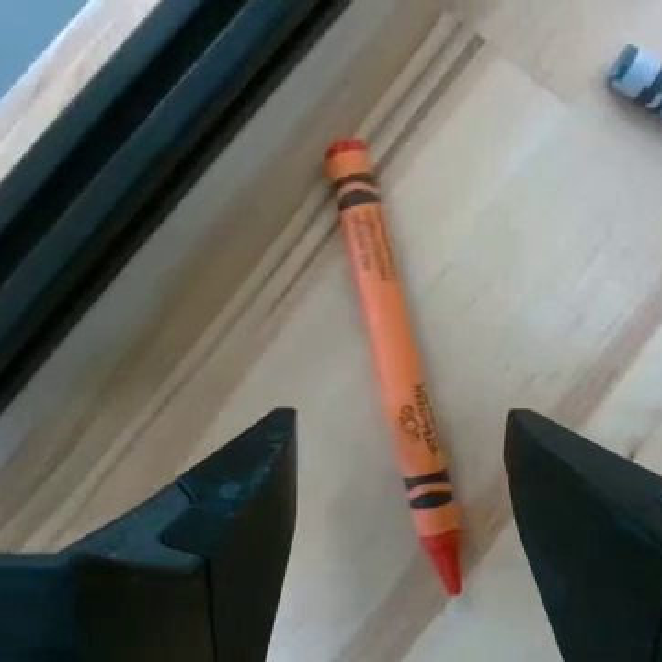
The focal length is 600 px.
Q: I want to know how far the black frame rail near (4, 276) is from the camera. A rough figure will do. Don't use digits.
A: Ten centimetres.
Q: How long is the orange crayon near (392, 370) please? A rough figure will do. Don't use digits.
A: Nine centimetres.
Q: Checking: how far is the orange crayon near (392, 370) from my camera right now? A rough figure will do. Don't use digits.
A: Eleven centimetres.
